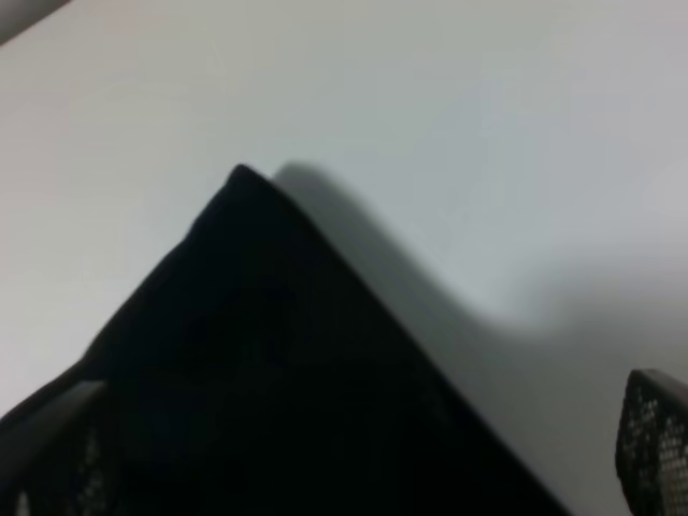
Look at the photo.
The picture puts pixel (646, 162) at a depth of 212 mm.
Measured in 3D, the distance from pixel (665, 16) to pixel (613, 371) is 117 mm.
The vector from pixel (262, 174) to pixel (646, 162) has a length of 134 mm.
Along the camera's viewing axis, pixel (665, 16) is 215 mm out.
